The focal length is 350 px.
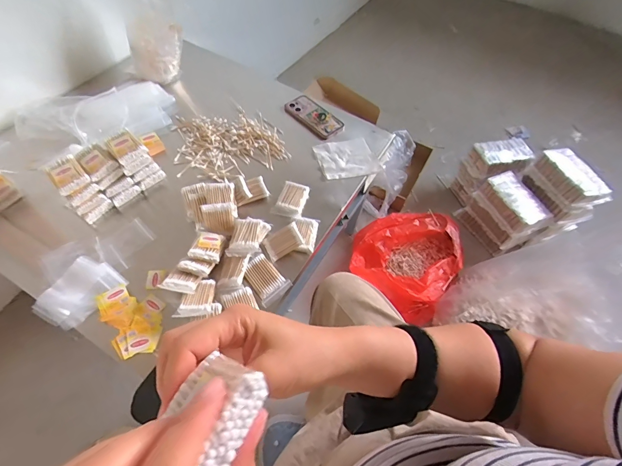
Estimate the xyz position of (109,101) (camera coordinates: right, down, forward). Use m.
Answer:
(-0.448, -0.291, 0.774)

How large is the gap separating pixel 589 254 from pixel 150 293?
984mm

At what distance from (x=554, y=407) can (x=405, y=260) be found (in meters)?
0.92

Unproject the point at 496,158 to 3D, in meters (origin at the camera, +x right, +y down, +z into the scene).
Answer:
(0.634, -0.256, 1.191)

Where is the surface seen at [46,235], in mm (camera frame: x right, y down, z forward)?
(-605, 6, 797)

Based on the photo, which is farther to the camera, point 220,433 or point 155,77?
point 155,77

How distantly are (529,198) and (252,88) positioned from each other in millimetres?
912

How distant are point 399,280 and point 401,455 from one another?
729mm

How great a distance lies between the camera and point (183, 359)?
0.22 metres

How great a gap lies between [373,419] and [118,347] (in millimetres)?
467

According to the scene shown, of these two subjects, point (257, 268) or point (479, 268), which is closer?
point (257, 268)

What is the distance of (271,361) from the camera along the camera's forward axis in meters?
0.23

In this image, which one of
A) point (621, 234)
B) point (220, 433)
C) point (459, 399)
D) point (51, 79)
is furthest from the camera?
point (51, 79)

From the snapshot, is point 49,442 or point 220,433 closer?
point 220,433

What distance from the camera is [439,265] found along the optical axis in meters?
1.09

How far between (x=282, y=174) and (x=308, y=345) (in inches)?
23.91

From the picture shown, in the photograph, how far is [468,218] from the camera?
1278 mm

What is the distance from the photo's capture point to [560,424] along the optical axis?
25.8 centimetres

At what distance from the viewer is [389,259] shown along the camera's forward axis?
117.3cm

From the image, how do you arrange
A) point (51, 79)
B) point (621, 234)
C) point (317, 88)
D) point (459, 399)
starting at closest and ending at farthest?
1. point (459, 399)
2. point (621, 234)
3. point (51, 79)
4. point (317, 88)

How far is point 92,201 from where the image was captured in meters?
0.68

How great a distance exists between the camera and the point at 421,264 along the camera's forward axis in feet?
3.85

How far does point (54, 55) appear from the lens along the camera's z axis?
85.2 centimetres
